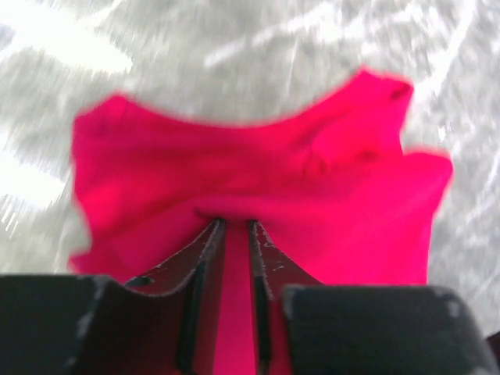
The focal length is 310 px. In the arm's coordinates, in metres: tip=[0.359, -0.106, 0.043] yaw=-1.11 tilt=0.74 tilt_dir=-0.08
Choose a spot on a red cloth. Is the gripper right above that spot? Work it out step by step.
Red cloth: pixel (346, 202)
Where the gripper would land: (228, 218)
Gap right in the image ≈ 0.070 m
Gap up in the image ≈ 0.002 m
Image right, in the arm's axes = (cos(yaw), sin(yaw)) = (cos(-1.11), sin(-1.11)) = (0.445, -0.896)
Image up, in the arm's axes = (-sin(yaw), cos(yaw)) = (0.896, 0.445)
Move = gap right × image right + gap up × image up = 0.070 × (0.445, -0.896) + 0.002 × (0.896, 0.445) = (0.033, -0.062) m
Goal = tip + move = (0.359, -0.106) + (0.033, -0.062) = (0.392, -0.168) m
Length of the move = √(0.033² + (-0.062)²) = 0.070 m
Lined up (within 0.02 m)? 0.070 ≥ 0.02, so no
